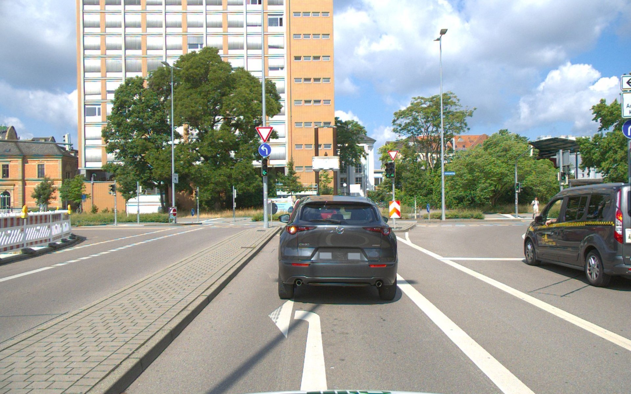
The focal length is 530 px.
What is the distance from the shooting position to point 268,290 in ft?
28.4

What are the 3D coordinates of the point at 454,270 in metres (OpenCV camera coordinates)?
(2.87, 1.57, 11.38)

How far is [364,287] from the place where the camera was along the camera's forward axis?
293 inches

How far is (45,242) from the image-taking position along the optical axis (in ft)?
56.0

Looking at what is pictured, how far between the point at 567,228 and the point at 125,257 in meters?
10.7

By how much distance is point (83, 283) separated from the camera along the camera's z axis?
985cm

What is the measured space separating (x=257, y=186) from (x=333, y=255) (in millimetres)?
58529

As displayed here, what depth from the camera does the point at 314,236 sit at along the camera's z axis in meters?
7.28

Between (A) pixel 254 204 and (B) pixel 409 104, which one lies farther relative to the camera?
(B) pixel 409 104

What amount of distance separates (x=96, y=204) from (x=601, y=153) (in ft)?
219

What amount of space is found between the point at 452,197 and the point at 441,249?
52.2 m

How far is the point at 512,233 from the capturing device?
22.6 metres

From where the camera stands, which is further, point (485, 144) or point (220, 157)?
point (220, 157)

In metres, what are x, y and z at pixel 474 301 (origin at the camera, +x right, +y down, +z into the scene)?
(2.30, 1.54, 7.96)

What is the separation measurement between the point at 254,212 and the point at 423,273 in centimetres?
5151

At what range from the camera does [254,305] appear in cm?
751

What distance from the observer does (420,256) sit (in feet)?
46.4

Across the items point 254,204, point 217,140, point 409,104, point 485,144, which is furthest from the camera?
point 409,104

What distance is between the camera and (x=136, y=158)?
215ft

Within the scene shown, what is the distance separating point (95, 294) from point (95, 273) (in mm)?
2958

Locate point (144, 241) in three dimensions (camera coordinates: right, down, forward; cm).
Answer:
(-662, 171, 1991)

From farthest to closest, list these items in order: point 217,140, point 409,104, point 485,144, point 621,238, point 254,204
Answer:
point 409,104 → point 254,204 → point 217,140 → point 485,144 → point 621,238

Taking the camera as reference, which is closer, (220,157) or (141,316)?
(141,316)
